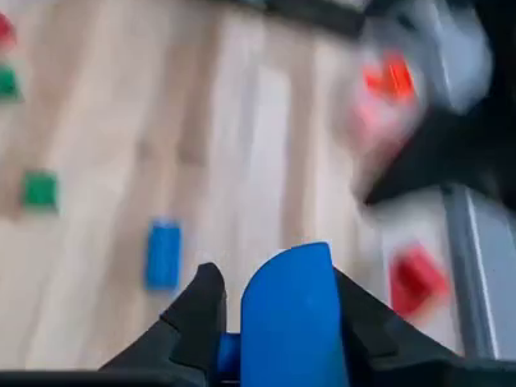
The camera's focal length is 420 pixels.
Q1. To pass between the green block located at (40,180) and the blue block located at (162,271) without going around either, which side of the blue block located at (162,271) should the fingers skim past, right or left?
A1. Left.

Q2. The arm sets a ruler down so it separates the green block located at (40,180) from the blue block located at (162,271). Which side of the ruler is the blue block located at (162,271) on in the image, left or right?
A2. Right.

